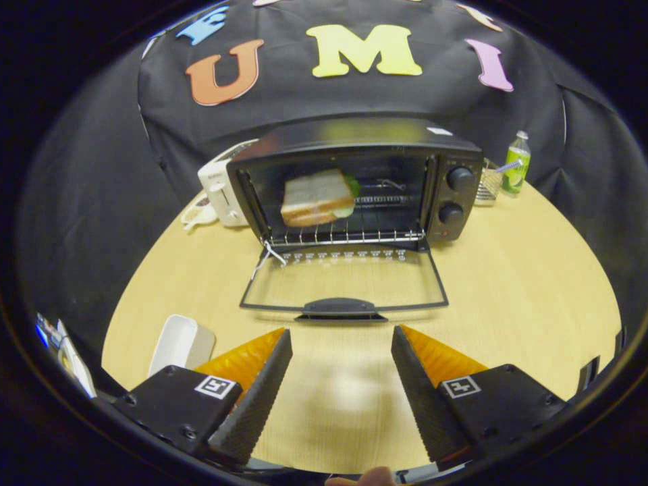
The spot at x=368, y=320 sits 24.4 cm from the camera.
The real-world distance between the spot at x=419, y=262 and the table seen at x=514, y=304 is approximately 17.5 cm.
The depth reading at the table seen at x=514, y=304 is 21.0 cm.
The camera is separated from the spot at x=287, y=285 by 31.7 cm.
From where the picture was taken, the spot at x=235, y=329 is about 26.2 cm away.
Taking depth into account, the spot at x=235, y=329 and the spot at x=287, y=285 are 10.9 cm apart.
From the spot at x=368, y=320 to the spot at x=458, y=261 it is 18.2 cm.
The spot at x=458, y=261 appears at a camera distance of 29.4 cm.
